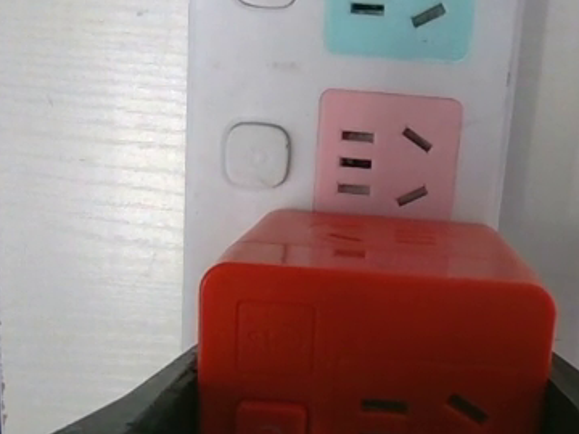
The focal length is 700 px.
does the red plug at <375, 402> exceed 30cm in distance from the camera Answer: No.
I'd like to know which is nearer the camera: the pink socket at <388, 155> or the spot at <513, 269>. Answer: From the camera's viewpoint, the closer of the pink socket at <388, 155> and the spot at <513, 269> is the spot at <513, 269>.
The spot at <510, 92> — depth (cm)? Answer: From the viewpoint of this photo, the spot at <510, 92> is 16.3cm away.
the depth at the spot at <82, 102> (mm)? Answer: Seen from the camera, the spot at <82, 102> lies at a depth of 207mm.
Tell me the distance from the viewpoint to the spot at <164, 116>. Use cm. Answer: The depth of the spot at <164, 116> is 20.4cm.
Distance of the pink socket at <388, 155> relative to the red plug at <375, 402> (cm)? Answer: Measured point to point, the red plug at <375, 402> and the pink socket at <388, 155> are 7.2cm apart.
